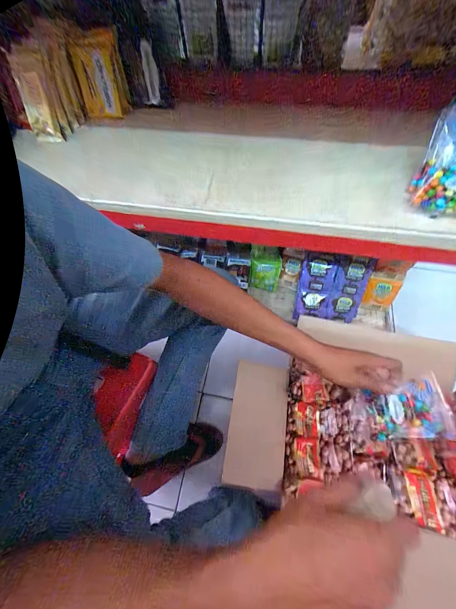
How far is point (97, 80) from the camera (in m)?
0.54
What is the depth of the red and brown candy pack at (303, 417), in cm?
55.3
